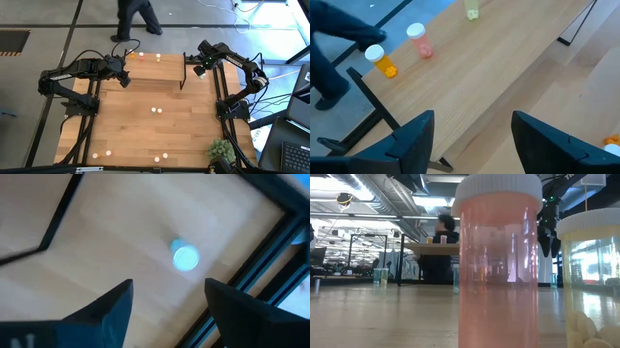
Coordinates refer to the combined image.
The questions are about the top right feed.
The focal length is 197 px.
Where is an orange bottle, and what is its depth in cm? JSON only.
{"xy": [384, 62], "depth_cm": 30.4}
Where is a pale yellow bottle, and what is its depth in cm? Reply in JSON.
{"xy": [470, 0], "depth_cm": 31.9}
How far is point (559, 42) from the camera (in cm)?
47.9
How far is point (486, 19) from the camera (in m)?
0.355
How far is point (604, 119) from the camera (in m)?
0.389
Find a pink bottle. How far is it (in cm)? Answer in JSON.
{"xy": [420, 40], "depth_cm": 29.6}
